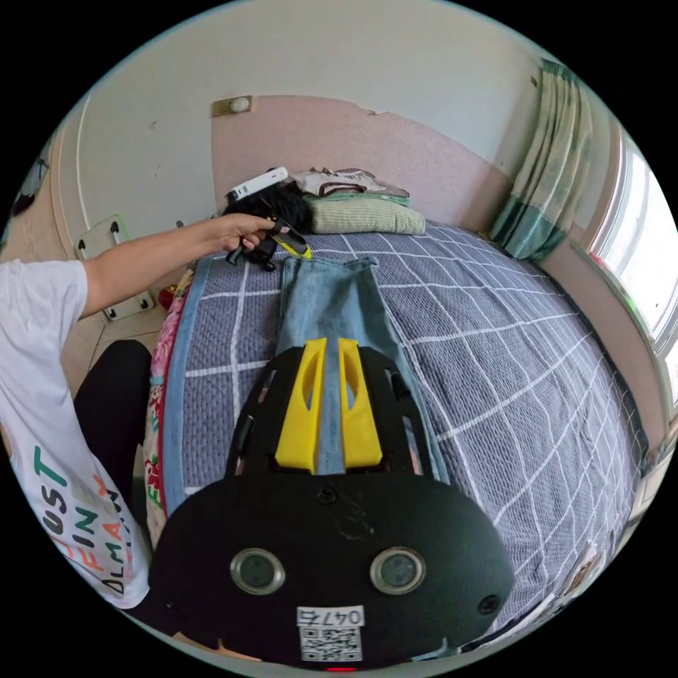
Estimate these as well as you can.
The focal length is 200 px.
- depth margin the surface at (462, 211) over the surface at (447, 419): 698 millimeters
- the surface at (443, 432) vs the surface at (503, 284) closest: the surface at (443, 432)
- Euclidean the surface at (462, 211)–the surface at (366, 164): 712 millimeters
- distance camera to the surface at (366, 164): 692 millimeters
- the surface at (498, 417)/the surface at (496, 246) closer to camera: the surface at (498, 417)
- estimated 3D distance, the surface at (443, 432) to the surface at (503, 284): 716 millimeters
